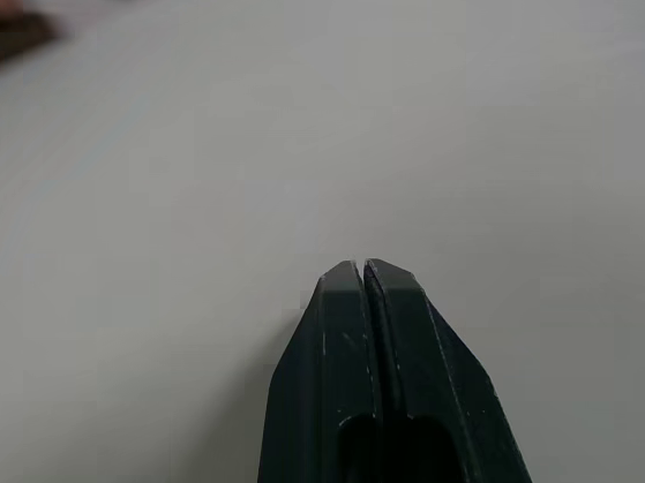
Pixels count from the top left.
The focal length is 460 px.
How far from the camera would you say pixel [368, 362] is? 6.5 centimeters.
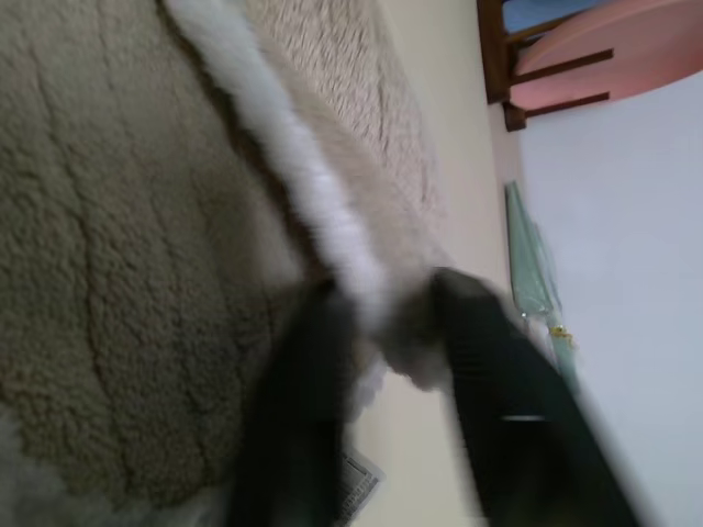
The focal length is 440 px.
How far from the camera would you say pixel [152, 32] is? 7.5 centimeters.
